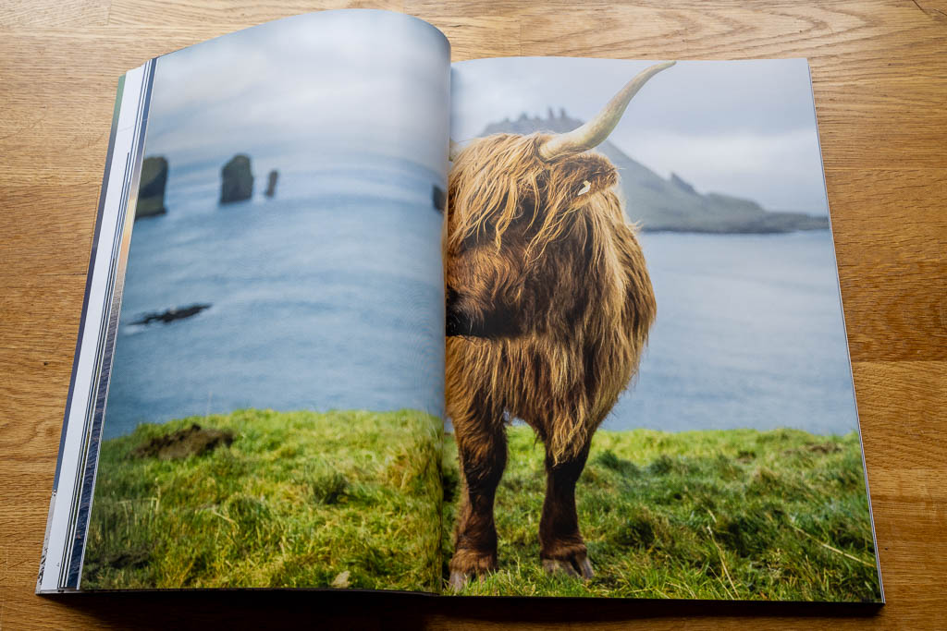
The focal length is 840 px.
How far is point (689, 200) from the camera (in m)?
0.488
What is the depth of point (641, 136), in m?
0.502
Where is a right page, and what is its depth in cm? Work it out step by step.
Location: (647, 338)
Edge pixels: (602, 62), (689, 595)
Size in the image = sqrt((689 - 602)**2 + (595 - 62)**2) = 540 px
Real size ~ 29.6 cm
Distance from the camera = focal length * real size / size in the image = 840 * 29.6 / 540 = 46.0 cm
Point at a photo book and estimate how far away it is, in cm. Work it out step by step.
Location: (463, 327)
Edge pixels: (82, 310), (843, 350)
Size in the image = sqrt((843 - 82)**2 + (350 - 310)**2) = 762 px
Real size ~ 40.5 cm
Distance from the camera = focal length * real size / size in the image = 840 * 40.5 / 762 = 44.6 cm
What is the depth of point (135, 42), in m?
0.533
